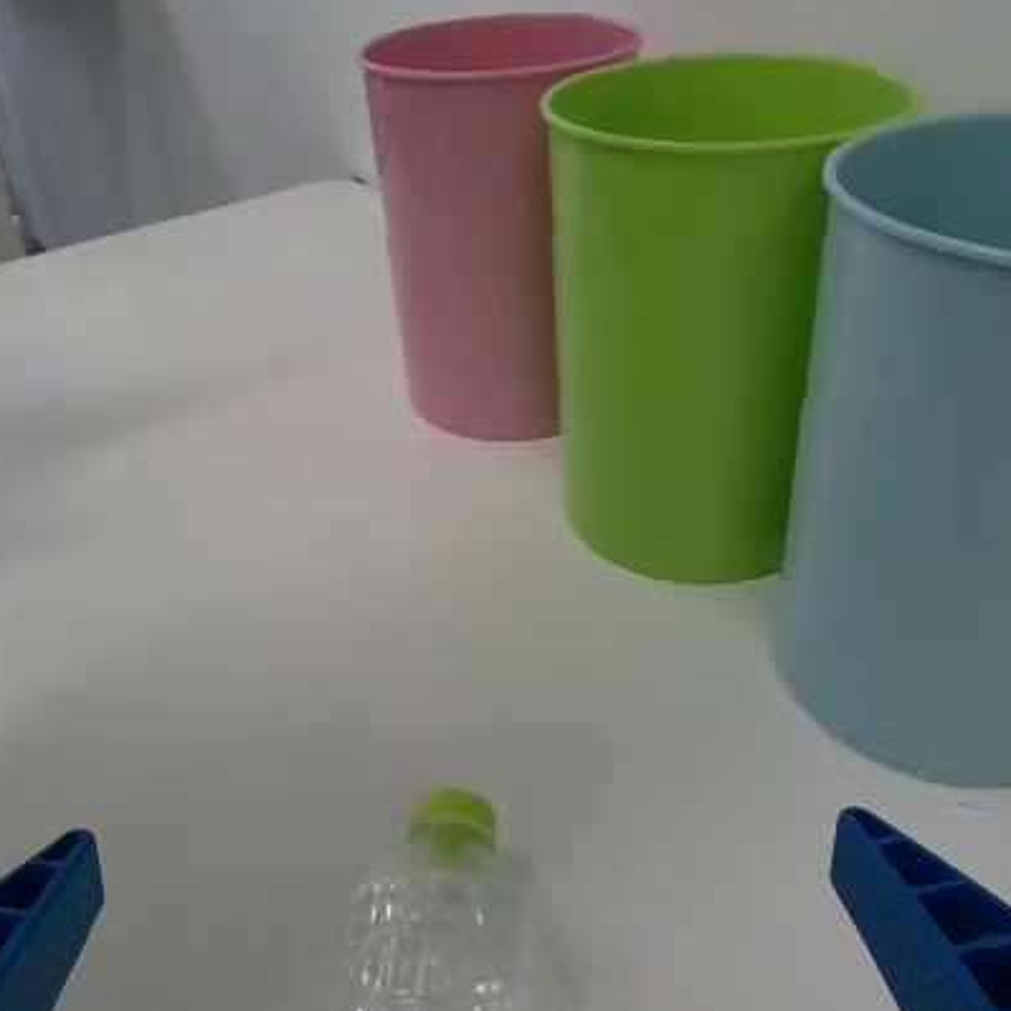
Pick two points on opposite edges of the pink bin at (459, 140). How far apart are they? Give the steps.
True span ≈ 25.7 cm
Edges: (420, 415), (508, 17)
Span in the image = √((508 − 420)² + (415 − 17)²) = 408 px
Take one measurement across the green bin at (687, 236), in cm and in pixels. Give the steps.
True span ≈ 26.7 cm
Edges: (729, 57), (729, 578)
Span in the image = 578 − 57 = 521 px
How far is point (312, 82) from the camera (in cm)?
111.3
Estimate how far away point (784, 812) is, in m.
0.40
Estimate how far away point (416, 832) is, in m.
0.35
